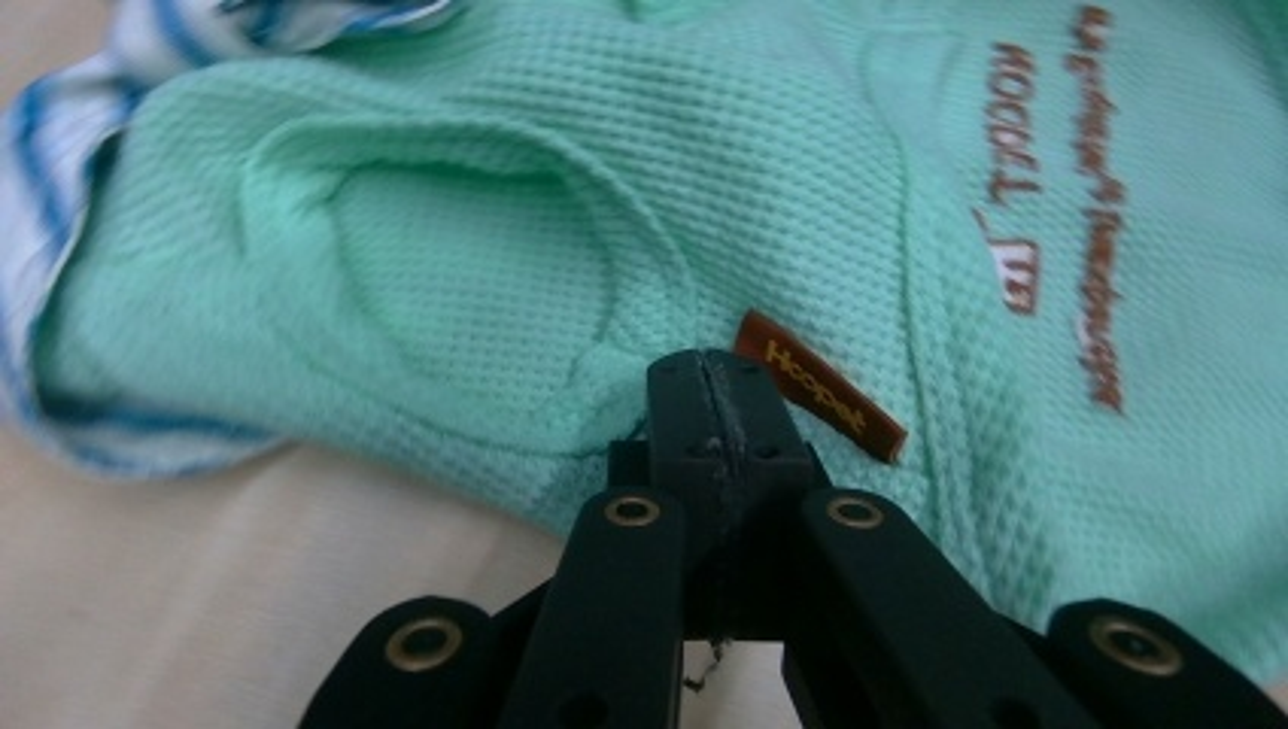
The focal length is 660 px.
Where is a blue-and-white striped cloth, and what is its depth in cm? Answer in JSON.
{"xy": [171, 37], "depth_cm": 10.0}
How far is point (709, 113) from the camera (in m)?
0.100
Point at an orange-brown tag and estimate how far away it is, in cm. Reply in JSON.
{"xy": [812, 384], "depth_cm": 9.7}
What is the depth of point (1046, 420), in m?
0.102
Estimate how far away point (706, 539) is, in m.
0.076
